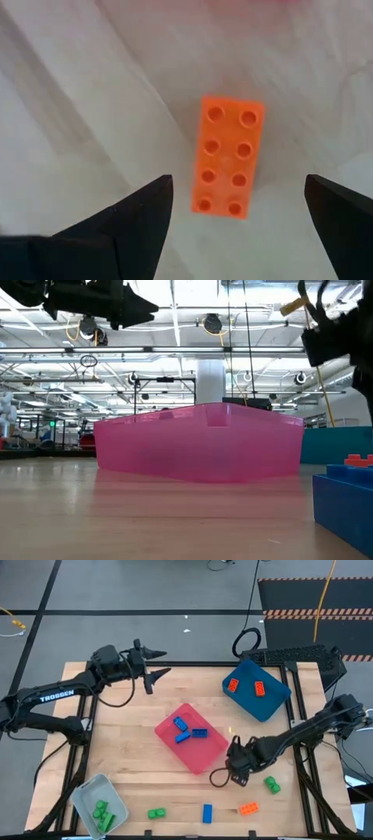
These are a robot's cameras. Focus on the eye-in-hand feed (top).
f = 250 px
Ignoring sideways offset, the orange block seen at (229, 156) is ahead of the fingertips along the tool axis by 0.022m.
